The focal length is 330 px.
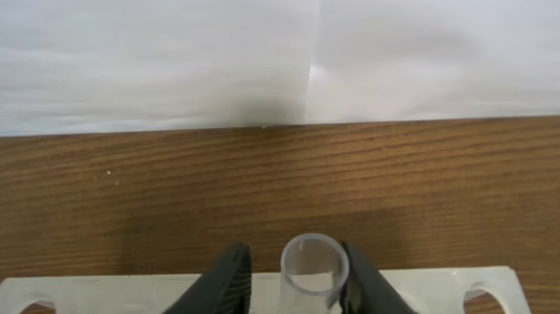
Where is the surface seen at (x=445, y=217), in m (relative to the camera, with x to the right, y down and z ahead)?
(0.116, 0.042, 0.225)

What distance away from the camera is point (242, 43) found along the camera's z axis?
20.8 centimetres

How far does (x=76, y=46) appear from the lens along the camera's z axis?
0.207 m

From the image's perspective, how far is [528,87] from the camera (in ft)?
0.811

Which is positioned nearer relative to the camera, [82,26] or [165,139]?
[82,26]

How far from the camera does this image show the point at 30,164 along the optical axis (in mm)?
255

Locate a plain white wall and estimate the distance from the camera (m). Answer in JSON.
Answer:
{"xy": [273, 35], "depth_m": 0.204}

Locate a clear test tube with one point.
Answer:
[312,288]

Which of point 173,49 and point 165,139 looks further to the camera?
point 165,139

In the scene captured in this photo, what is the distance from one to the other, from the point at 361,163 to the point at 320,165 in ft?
0.103

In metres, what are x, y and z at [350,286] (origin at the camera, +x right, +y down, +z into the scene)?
(0.018, 0.033, 0.083)

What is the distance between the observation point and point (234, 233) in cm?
22.0

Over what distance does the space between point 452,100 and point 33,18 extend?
0.285 meters

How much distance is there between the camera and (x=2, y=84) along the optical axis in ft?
0.759

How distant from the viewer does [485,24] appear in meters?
0.201

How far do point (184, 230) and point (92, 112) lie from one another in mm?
119

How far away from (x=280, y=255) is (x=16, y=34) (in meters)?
0.206

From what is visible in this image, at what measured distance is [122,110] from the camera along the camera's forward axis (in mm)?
256

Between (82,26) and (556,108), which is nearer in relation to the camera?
(82,26)
